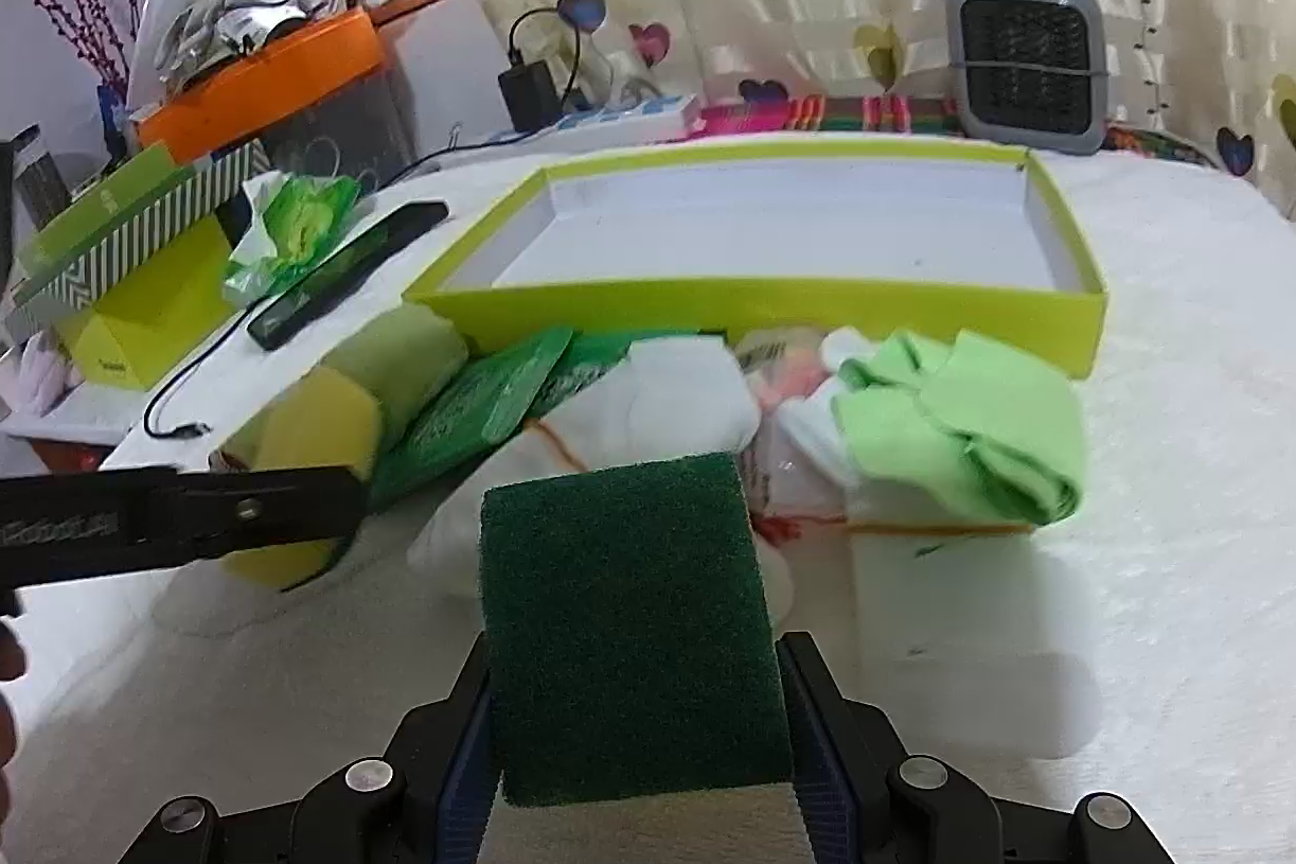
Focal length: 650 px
**Question:** How wide must the gripper open to fit around the green-faced scouring sponge seen at (x=633, y=622)?
**Answer:** around 4.3 centimeters

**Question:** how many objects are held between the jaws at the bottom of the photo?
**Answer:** there's one object between the jaws.

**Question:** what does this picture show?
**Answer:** a black gripper is holding a dark green scouring pad over a white covered surface, with an open box and some cloths and other items behind it.

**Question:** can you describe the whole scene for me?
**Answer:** a surface covered in soft white fabric has an open yellow-green box with a white inside, and a row of folded cloths and packets lies in front of it. more boxes, a cable and a crumpled green and white wrapper are off to the left, and a curtain with heart shapes hangs at the back. at the front, black jaws grip a dark green pad, while another black tool reaches in from the left.

